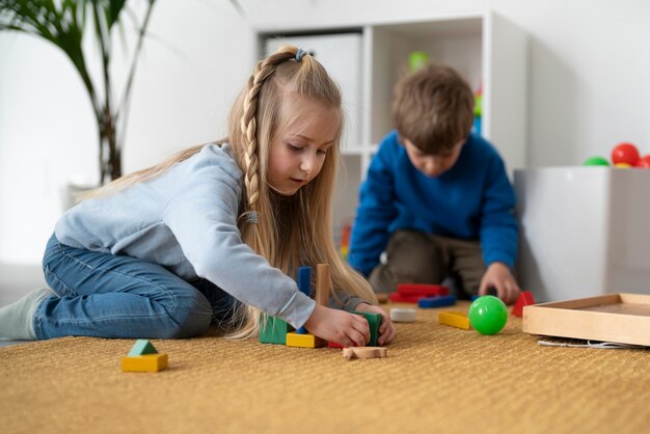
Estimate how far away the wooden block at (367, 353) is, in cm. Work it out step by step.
Edge pixels: (342, 354), (388, 351)
True size ≈ 6.0 cm
Size in pixels = √((388 − 342)² + (354 − 351)²) = 46 px
Focal length ≈ 800 px
Distance = focal length × true size ÷ size in pixels = 800 × 6.0 ÷ 46 = 104.3 cm
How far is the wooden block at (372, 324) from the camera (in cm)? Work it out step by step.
Edge pixels: (368, 312), (368, 346)
True size ≈ 4.8 cm
Size in pixels = 346 − 312 = 34 px
Distance = focal length × true size ÷ size in pixels = 800 × 4.8 ÷ 34 = 112.9 cm
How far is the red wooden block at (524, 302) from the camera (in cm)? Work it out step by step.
Edge pixels: (511, 314), (532, 293)
True size ≈ 5.4 cm
Size in pixels = √((532 − 511)² + (314 − 293)²) = 30 px
Distance = focal length × true size ÷ size in pixels = 800 × 5.4 ÷ 30 = 144.0 cm
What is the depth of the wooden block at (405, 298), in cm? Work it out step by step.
Edge pixels: (389, 295), (425, 296)
True size ≈ 8.1 cm
Size in pixels = √((425 − 389)² + (296 − 295)²) = 36 px
Distance = focal length × true size ÷ size in pixels = 800 × 8.1 ÷ 36 = 180.0 cm
